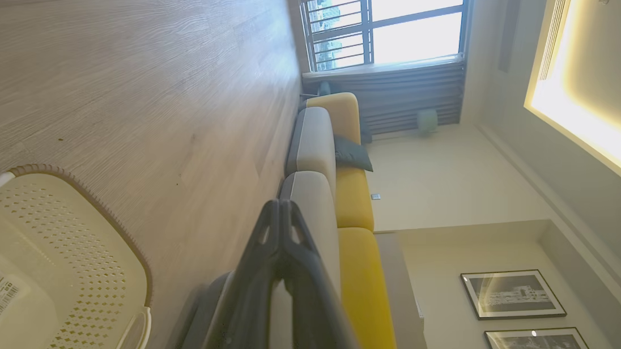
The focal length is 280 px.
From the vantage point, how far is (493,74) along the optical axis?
12.735ft

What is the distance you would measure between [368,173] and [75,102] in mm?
3295

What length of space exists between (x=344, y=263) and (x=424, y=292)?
45.10 inches

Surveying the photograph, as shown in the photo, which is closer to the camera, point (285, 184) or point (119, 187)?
point (119, 187)

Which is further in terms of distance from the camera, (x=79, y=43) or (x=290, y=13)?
(x=290, y=13)

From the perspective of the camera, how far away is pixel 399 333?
2.120 m

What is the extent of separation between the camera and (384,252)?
2657 mm

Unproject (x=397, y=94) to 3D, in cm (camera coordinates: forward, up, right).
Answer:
(401.7, 113.9, 121.6)

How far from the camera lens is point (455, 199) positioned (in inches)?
122.06

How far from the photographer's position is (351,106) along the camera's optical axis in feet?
10.501

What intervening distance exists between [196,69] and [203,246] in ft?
2.113

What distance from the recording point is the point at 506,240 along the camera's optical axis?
2.908 m

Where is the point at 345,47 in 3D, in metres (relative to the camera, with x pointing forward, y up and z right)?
(4.111, 1.870, 0.499)

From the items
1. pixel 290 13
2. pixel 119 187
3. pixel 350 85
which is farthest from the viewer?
pixel 350 85

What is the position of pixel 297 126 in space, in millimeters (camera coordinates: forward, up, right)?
(2729, 474, -141)

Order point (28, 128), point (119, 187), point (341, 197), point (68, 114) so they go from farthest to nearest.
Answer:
point (341, 197), point (119, 187), point (68, 114), point (28, 128)

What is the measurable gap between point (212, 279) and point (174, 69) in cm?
71.7

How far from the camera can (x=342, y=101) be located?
3.193m

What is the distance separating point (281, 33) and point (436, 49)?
281.5cm

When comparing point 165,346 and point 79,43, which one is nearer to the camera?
point 79,43

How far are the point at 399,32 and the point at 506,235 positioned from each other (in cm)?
310.1

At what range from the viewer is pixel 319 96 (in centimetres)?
356.3

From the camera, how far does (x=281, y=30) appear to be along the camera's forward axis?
2751 millimetres
